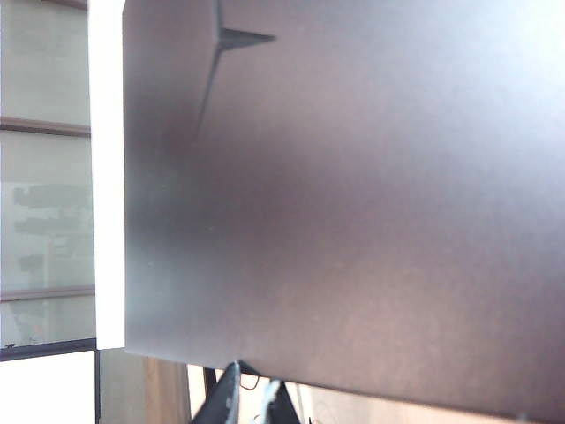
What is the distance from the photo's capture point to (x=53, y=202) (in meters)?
2.00

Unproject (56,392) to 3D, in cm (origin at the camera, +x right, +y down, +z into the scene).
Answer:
(-58.1, 45.8, 101.2)

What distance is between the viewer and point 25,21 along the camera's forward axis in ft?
6.96

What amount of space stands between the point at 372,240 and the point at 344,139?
0.02 meters

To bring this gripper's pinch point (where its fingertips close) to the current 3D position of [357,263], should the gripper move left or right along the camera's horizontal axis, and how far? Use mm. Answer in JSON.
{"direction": "right", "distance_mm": 24}

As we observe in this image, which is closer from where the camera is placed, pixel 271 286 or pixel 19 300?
pixel 271 286

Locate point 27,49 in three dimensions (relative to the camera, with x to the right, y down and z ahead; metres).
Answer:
(-1.362, -0.848, 2.104)

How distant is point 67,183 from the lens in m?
2.06

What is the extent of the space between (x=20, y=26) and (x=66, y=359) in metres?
1.92

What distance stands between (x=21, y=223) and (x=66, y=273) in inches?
12.16

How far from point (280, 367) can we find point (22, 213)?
2.21 meters

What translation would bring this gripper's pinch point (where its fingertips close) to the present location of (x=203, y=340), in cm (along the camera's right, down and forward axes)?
(-1.9, 0.6, 3.7)

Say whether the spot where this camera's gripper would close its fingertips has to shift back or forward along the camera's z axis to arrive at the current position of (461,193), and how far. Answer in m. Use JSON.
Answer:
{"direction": "back", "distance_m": 0.023}

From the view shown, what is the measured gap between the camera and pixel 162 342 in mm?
155

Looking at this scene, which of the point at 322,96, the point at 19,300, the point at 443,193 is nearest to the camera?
the point at 443,193

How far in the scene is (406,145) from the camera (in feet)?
0.27

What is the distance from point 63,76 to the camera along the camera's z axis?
2182mm

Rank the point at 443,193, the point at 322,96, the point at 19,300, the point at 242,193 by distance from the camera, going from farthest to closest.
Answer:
the point at 19,300, the point at 242,193, the point at 322,96, the point at 443,193

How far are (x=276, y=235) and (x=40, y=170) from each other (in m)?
2.26

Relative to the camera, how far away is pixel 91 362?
107.7 centimetres

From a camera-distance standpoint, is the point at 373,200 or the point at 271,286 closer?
the point at 373,200

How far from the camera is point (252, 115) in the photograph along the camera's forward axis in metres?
0.12

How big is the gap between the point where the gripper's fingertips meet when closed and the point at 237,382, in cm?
0.7

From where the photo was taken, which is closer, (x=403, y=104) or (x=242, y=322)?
(x=403, y=104)

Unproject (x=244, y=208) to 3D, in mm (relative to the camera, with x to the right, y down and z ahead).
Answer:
(-13, -1, 122)

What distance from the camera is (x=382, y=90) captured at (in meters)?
0.09

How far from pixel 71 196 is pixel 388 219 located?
2.27 meters
